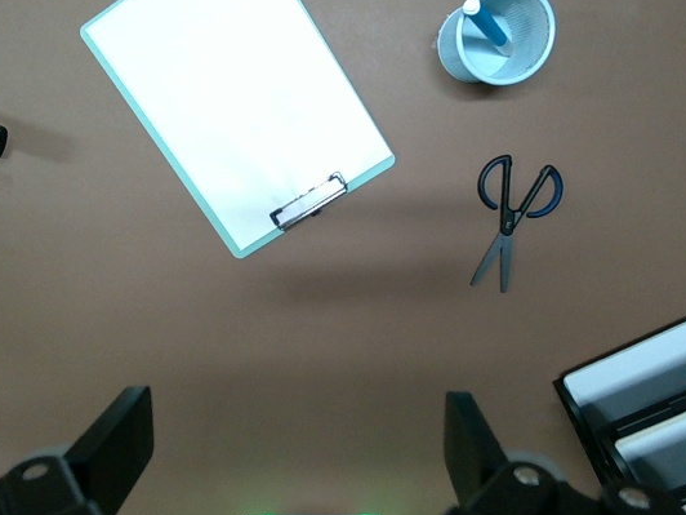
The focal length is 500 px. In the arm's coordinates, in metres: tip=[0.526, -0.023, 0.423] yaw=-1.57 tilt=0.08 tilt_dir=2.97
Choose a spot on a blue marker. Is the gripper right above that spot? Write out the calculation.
Blue marker: pixel (475, 9)
Where the gripper would land: (327, 204)
Gap right in the picture ≈ 0.131 m
Gap up in the picture ≈ 0.187 m
Picture right, in the arm's axes = (cos(yaw), sin(yaw)) = (cos(-1.57), sin(-1.57)) = (0.001, -1.000)
Picture up, in the arm's axes = (-sin(yaw), cos(yaw)) = (1.000, 0.001)
Move = gap right × picture right + gap up × picture up = 0.131 × (0.001, -1.000) + 0.187 × (1.000, 0.001) = (0.187, -0.131) m
New position = tip + move = (0.526, -0.023) + (0.187, -0.131) = (0.713, -0.154) m
Distance to move = √(0.187² + (-0.131)²) = 0.228 m
Lined up (within 0.02 m)? 0.228 ≥ 0.02, so no
